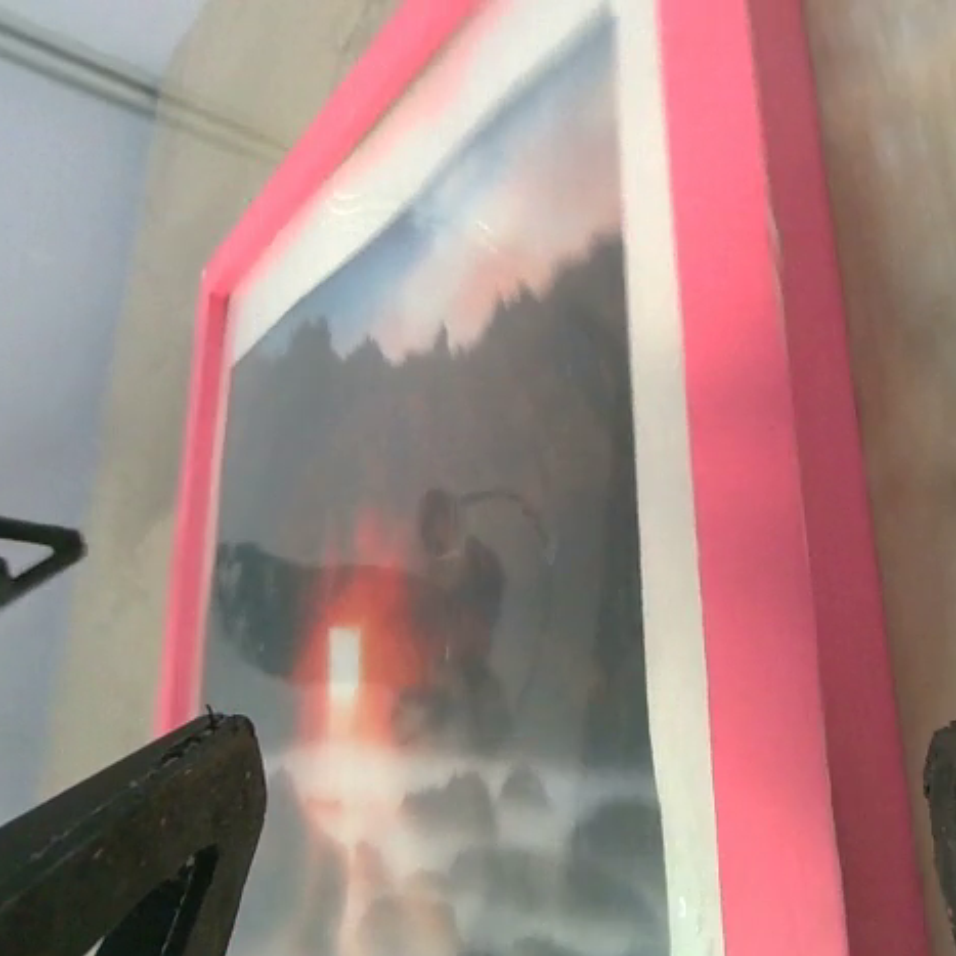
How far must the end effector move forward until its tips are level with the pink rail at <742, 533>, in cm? 3.8 cm
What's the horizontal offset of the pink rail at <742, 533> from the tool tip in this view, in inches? right: 0.9 in
